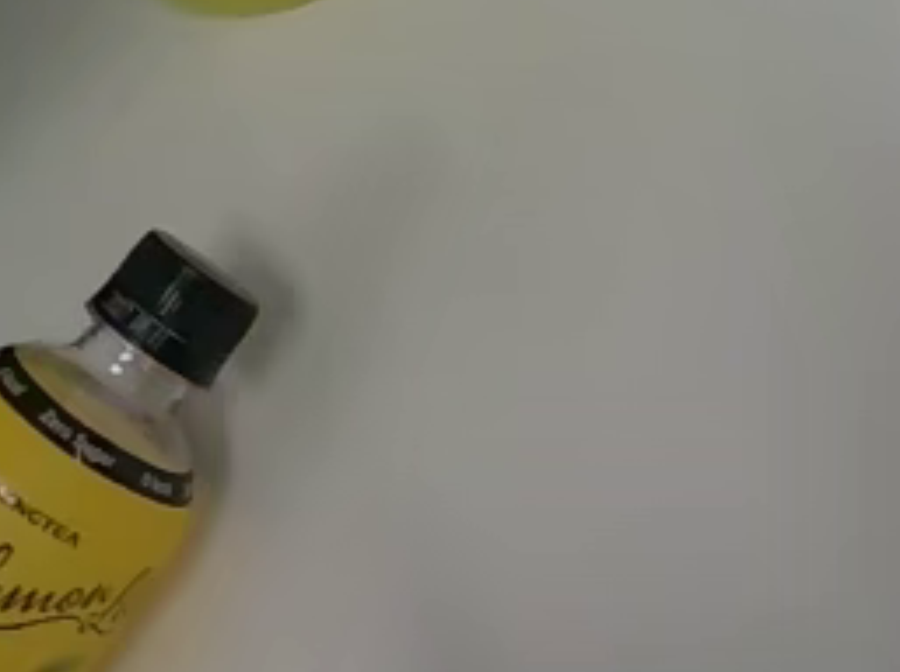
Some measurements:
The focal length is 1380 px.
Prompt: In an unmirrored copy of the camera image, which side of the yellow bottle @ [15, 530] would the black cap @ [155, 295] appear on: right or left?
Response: right

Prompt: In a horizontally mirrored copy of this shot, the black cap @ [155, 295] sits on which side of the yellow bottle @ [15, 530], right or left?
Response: left

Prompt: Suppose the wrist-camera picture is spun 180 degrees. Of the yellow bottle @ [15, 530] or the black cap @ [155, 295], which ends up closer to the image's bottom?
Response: the black cap

